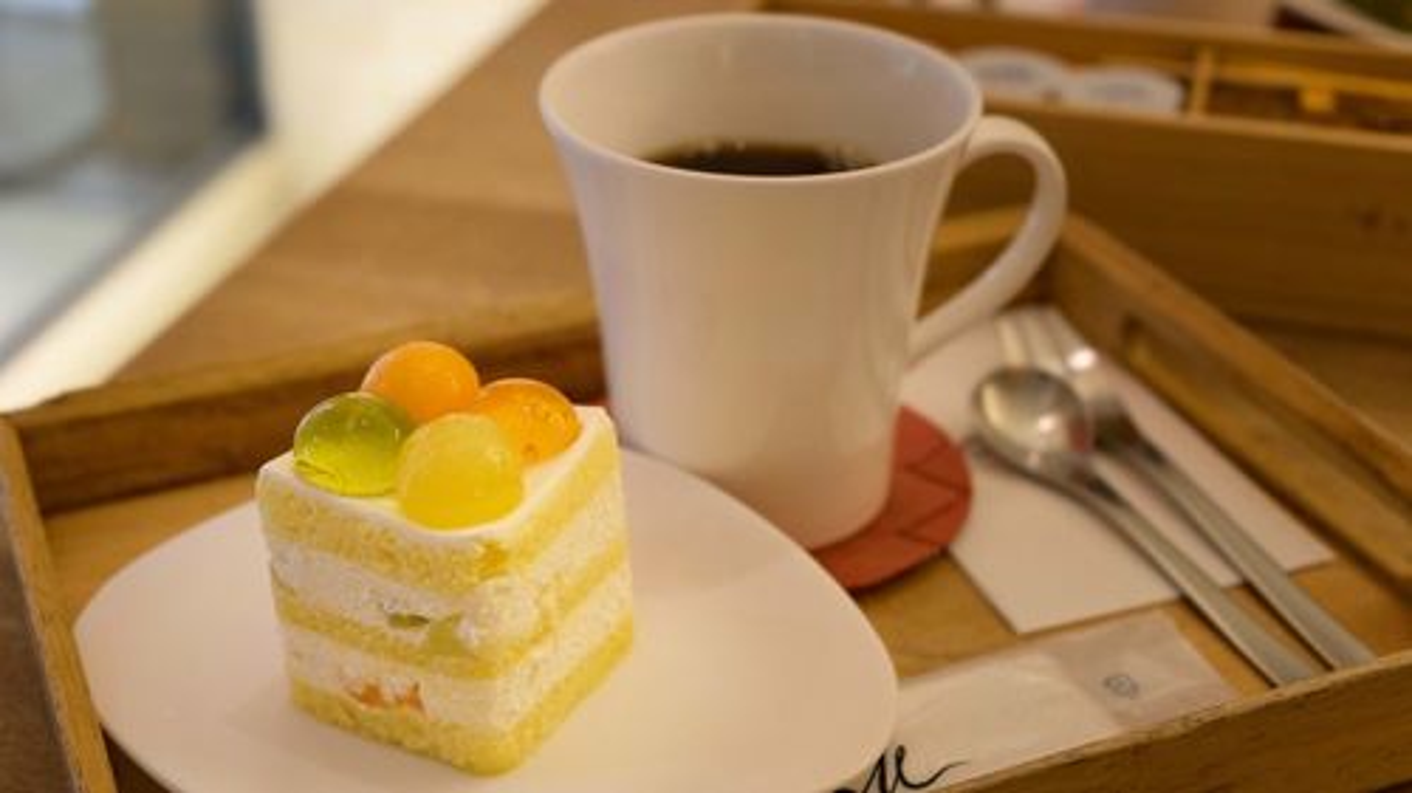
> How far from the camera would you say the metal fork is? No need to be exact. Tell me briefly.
The metal fork sits about 0.49 m away.
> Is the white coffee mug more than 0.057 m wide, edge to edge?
Yes
